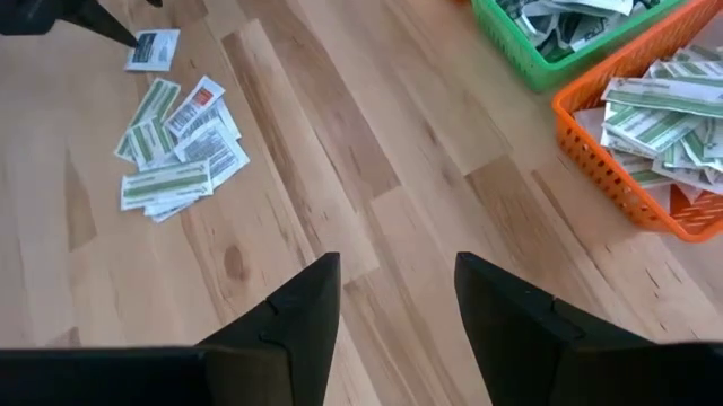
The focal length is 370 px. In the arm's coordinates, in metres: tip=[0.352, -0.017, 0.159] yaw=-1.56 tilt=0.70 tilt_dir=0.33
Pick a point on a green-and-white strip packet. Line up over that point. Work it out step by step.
Green-and-white strip packet: at (176, 182)
Where the gripper would land: (441, 294)
Offset right in the picture ≈ -0.227 m
Offset up in the picture ≈ 0.099 m
Picture right, in the arm's axes = (cos(yaw), sin(yaw)) = (cos(-1.56), sin(-1.56)) = (0.011, -1.000)
Picture up, in the arm's axes = (-sin(yaw), cos(yaw)) = (1.000, 0.011)
Move = offset right × picture right + offset up × picture up = -0.227 × (0.011, -1.000) + 0.099 × (1.000, 0.011) = (0.097, 0.228) m
New position = tip + move = (0.352, -0.017) + (0.097, 0.228) = (0.449, 0.211) m
Length of the move = √(0.097² + 0.228²) = 0.248 m
Lined up before the move (within 0.02 m)? 0.248 ≥ 0.02, so no
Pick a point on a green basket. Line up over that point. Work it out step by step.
Green basket: at (543, 73)
Where the gripper would land: (441, 294)
Offset right in the picture ≈ 0.080 m
Offset up in the picture ≈ 0.141 m
Picture right, in the arm's axes = (cos(yaw), sin(yaw)) = (cos(-1.56), sin(-1.56)) = (0.011, -1.000)
Picture up, in the arm's axes = (-sin(yaw), cos(yaw)) = (1.000, 0.011)
Move = offset right × picture right + offset up × picture up = 0.080 × (0.011, -1.000) + 0.141 × (1.000, 0.011) = (0.142, -0.078) m
New position = tip + move = (0.352, -0.017) + (0.142, -0.078) = (0.494, -0.095) m
Length of the move = √(0.142² + (-0.078)²) = 0.162 m
Lined up before the move (within 0.02 m)? 0.162 ≥ 0.02, so no
